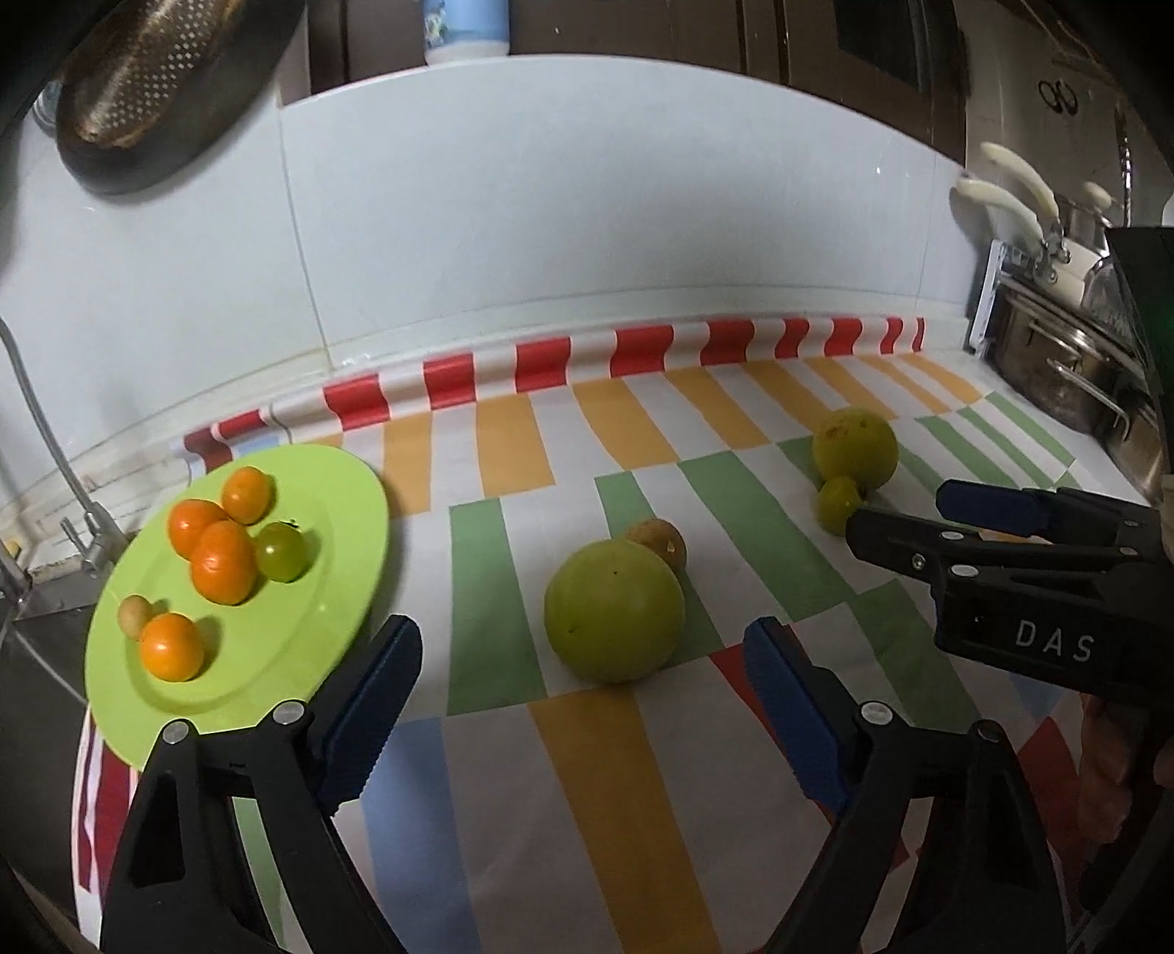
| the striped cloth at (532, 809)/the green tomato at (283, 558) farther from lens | green tomato |
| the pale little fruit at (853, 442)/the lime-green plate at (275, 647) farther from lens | pale little fruit |
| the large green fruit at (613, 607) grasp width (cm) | 4.6 |
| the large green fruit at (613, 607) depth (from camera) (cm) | 13.4 |
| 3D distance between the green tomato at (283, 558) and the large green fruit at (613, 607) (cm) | 15.6 |
